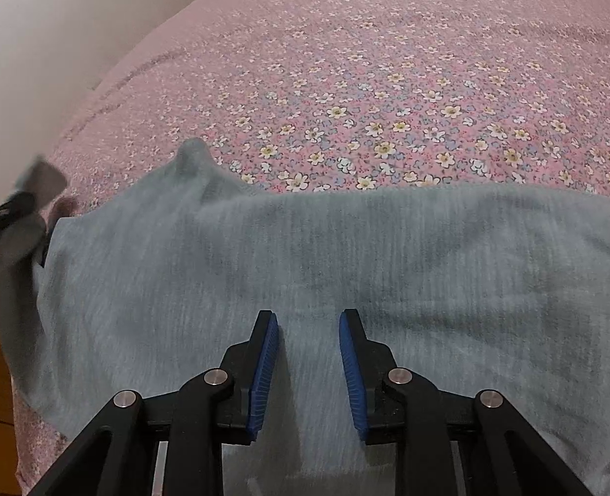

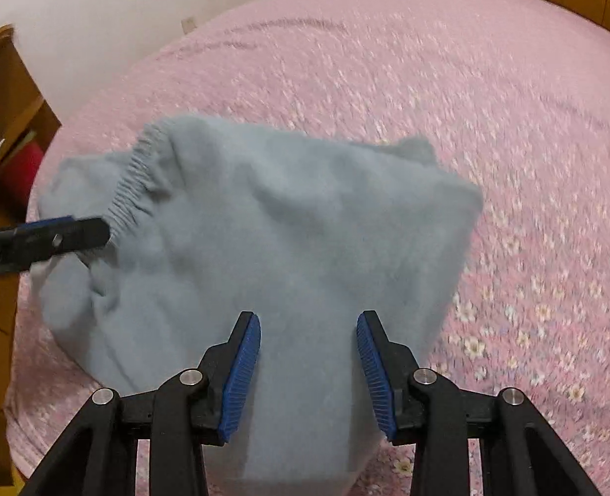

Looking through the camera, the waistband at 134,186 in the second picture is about 17.2cm away.
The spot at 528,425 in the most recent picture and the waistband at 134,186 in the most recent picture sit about 22.1cm from each other.
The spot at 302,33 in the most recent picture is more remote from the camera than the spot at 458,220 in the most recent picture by 18.0cm.
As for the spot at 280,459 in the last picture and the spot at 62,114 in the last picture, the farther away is the spot at 62,114 in the last picture.
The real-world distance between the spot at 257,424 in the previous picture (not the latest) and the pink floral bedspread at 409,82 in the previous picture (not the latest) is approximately 22.5cm.
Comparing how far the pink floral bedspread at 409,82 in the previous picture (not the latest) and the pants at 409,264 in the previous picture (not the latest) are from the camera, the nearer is the pants.
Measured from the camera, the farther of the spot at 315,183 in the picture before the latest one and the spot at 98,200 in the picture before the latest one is the spot at 98,200 in the picture before the latest one.
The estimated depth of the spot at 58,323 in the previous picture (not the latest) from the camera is 17.4cm.
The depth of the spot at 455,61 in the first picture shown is 18.9cm.
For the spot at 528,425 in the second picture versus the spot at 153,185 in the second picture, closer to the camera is the spot at 528,425 in the second picture.
